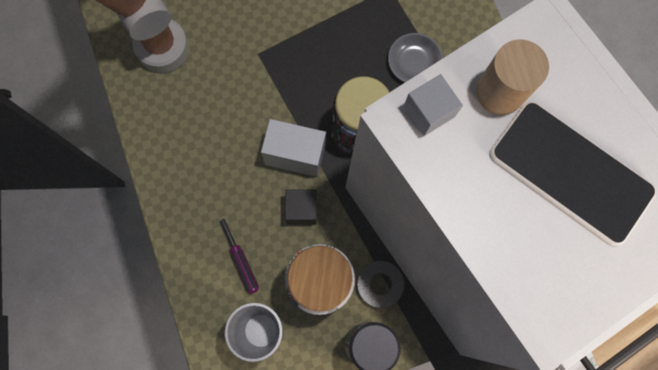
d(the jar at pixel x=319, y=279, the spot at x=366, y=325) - 8.8 centimetres
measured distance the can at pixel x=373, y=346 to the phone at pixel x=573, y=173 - 34.6 centimetres
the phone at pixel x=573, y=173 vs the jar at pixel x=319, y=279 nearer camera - the phone
